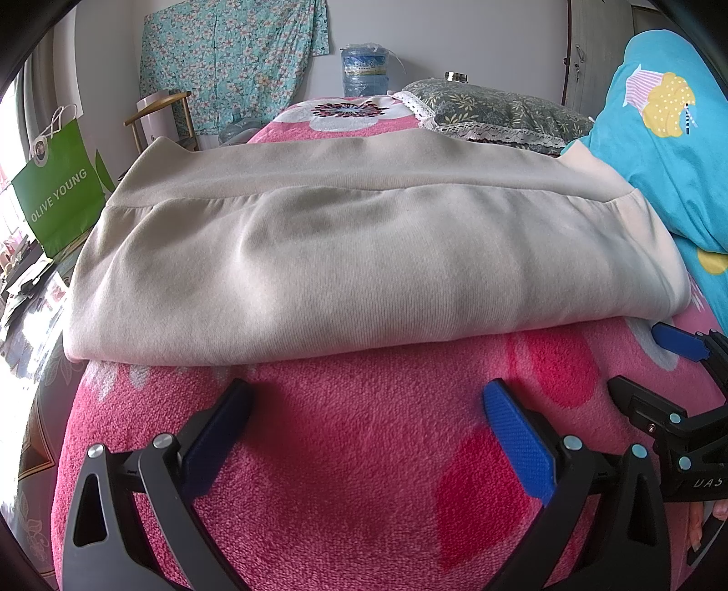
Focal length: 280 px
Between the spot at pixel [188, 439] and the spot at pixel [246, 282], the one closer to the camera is the spot at pixel [188, 439].
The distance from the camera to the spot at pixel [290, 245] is 9.9 centimeters.
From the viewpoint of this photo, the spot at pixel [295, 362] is 10.2 centimeters away.
